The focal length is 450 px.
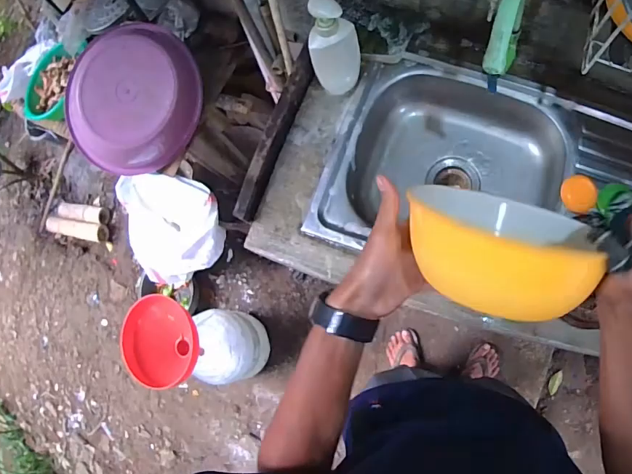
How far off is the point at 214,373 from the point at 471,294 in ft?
3.771

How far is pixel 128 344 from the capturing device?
1.144 m

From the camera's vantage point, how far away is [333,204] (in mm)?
787

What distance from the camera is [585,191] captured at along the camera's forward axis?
2.143ft

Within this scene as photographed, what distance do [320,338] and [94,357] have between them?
189.4cm

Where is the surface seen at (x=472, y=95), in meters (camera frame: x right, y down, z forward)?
(0.319, -0.296, 0.857)

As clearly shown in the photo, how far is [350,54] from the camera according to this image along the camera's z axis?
727 millimetres

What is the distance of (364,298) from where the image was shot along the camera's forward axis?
1.348 feet

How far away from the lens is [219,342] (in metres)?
1.382

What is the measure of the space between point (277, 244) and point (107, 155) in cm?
59.1

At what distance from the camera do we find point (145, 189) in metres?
1.258

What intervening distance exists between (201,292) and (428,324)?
0.896m

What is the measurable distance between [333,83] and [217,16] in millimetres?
657

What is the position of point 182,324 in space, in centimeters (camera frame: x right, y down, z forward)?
(-38.8, 24.6, 121.9)

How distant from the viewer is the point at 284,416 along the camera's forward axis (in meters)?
0.412

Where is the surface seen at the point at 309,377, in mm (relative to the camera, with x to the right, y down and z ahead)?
(-12, 131, 409)

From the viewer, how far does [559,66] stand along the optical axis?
2.349ft
